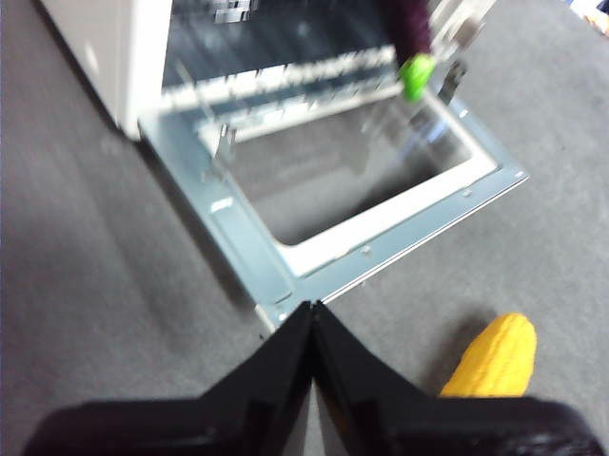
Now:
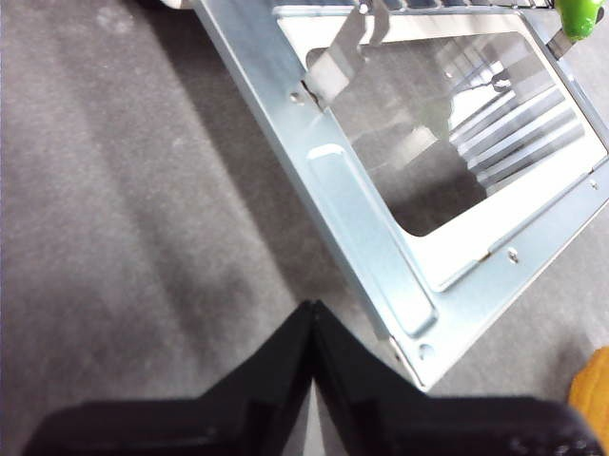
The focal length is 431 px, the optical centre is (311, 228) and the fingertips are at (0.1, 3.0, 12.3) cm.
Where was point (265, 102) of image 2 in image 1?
[185, 184]
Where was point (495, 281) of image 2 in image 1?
[348, 269]
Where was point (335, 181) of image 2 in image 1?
[228, 221]
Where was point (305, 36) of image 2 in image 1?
[216, 139]
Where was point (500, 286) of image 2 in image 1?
[352, 272]
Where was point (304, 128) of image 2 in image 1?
[209, 194]
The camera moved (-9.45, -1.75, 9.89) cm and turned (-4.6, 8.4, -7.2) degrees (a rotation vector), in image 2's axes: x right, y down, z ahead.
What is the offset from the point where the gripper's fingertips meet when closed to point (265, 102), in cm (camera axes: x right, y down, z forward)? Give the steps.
In image 1: (185, 184)
Lens distortion: small
Corrected for the turn = (185, 184) rotated by (4.6, -8.4, 7.2) degrees = (120, 124)
Disparity in x = 120 - 265 = -145 px
Pixels from centre = 120 - 311 = -191 px
Depth = (focal length * move right - pixels from centre * move ahead) / disparity = (431 * (-9.45) - (-191) * 9.89) / (-145) = (-4072.95 - (-1888.99)) / (-145) = -2183.96 / (-145) = 15.1 cm
Right of the camera = (x - centre x) * depth / focal length = (265 - 311) * 15.1 / 431 = -1.6 cm
Down from the camera = (y - centre y) * depth / focal length = (102 - 228) * 15.1 / 431 = -4.4 cm
Offset = (right, down, depth) - fingertips = (-1.6, -4.4, 15.1) - (0.1, 3.0, 12.3) = (-1.7, -7.4, 2.8) cm
Between the fingers? no
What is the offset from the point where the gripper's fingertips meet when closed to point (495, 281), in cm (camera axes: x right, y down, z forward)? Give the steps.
In image 1: (348, 269)
Lens distortion: small
Corrected for the turn = (348, 269) rotated by (4.6, -8.4, 7.2) degrees = (282, 235)
Disparity in x = 282 - 495 = -213 px
Pixels from centre = 282 - 311 = -29 px
Depth = (focal length * move right - pixels from centre * move ahead) / disparity = (431 * (-9.45) - (-29) * 9.89) / (-213) = (-4072.95 - (-286.81)) / (-213) = -3786.14 / (-213) = 17.8 cm
Right of the camera = (x - centre x) * depth / focal length = (495 - 311) * 17.8 / 431 = 7.6 cm
Down from the camera = (y - centre y) * depth / focal length = (281 - 228) * 17.8 / 431 = 2.2 cm
Offset = (right, down, depth) - fingertips = (7.6, 2.2, 17.8) - (0.1, 3.0, 12.3) = (7.5, -0.8, 5.5) cm
Between the fingers? no
